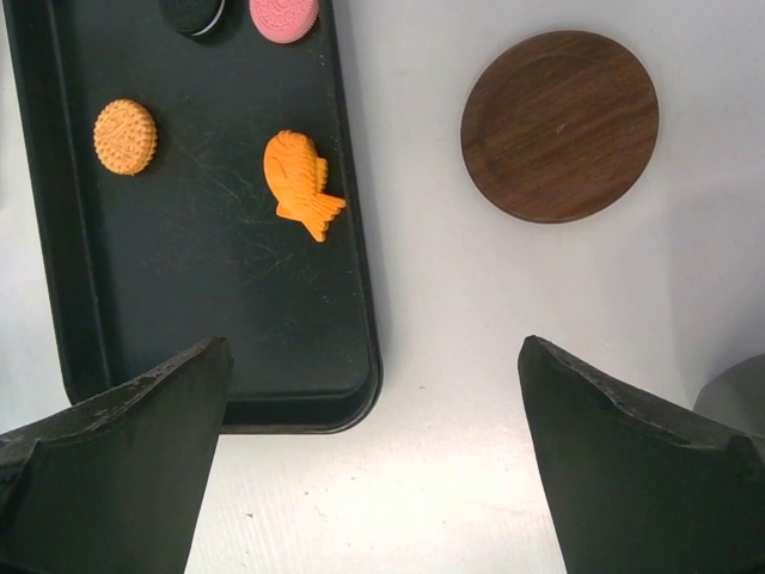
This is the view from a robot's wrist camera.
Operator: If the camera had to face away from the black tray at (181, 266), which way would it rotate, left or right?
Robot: right
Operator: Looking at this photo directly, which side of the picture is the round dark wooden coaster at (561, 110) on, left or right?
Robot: right
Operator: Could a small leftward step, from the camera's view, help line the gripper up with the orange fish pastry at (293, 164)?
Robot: yes
